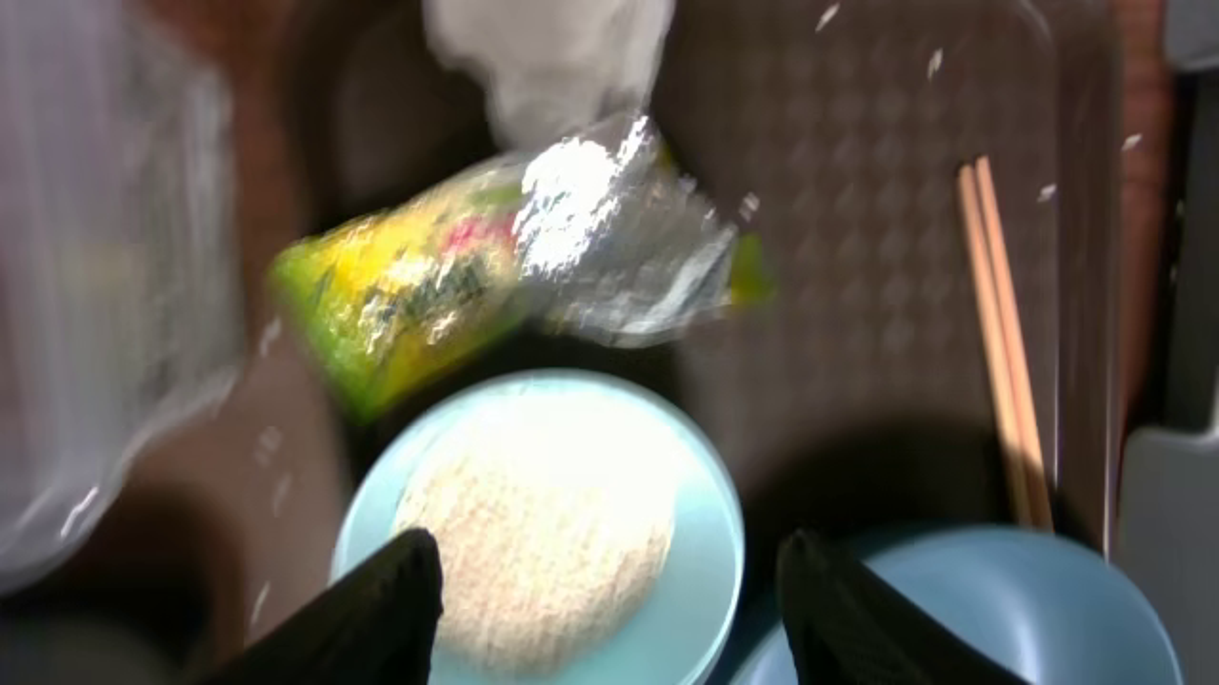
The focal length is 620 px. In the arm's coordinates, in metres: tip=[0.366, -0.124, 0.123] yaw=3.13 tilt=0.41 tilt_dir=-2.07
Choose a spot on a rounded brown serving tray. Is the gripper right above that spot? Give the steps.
Rounded brown serving tray: at (827, 105)
Spot straight below the gripper: (545, 418)
Offset right in the picture ≈ 0.106 m
Offset up in the picture ≈ 0.109 m
Picture right, in the arm's axes = (cos(yaw), sin(yaw)) = (cos(3.13), sin(3.13)) = (-1.000, 0.012)
Picture up, in the arm's axes = (-sin(yaw), cos(yaw)) = (-0.012, -1.000)
Move = offset right * picture right + offset up * picture up = 0.106 * (-1.000, 0.012) + 0.109 * (-0.012, -1.000) = (-0.107, -0.108) m
Goal = tip + move = (0.366, -0.124) + (-0.107, -0.108) = (0.259, -0.232) m
Length of the move = sqrt((-0.107)^2 + (-0.108)^2) = 0.152 m
Lined up (within 0.02 m)? 0.152 >= 0.02, so no
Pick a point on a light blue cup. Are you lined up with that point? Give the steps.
Light blue cup: at (661, 653)
Spot straight below the gripper: (545, 418)
Offset right in the picture ≈ 0.036 m
Offset up in the picture ≈ -0.077 m
Picture right, in the arm's axes = (cos(yaw), sin(yaw)) = (cos(3.13), sin(3.13)) = (-1.000, 0.012)
Picture up, in the arm's axes = (-sin(yaw), cos(yaw)) = (-0.012, -1.000)
Move = offset right * picture right + offset up * picture up = 0.036 * (-1.000, 0.012) + (-0.077) * (-0.012, -1.000) = (-0.035, 0.077) m
Goal = tip + move = (0.366, -0.124) + (-0.035, 0.077) = (0.331, -0.047) m
Length of the move = sqrt((-0.035)^2 + 0.077^2) = 0.085 m
Lined up (within 0.02 m)? 0.085 >= 0.02, so no
